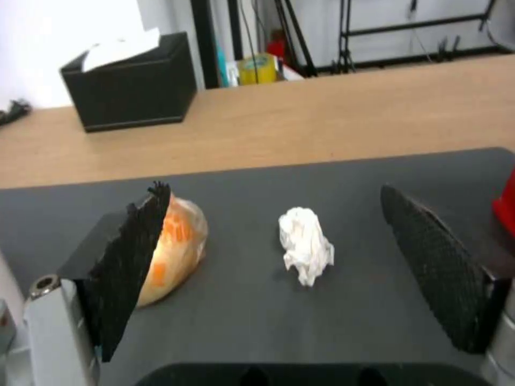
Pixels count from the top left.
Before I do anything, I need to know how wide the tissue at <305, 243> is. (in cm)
3.8 cm

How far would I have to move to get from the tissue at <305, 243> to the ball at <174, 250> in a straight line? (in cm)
11.5 cm

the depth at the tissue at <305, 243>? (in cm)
22.6 cm

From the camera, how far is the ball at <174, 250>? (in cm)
22.8 cm

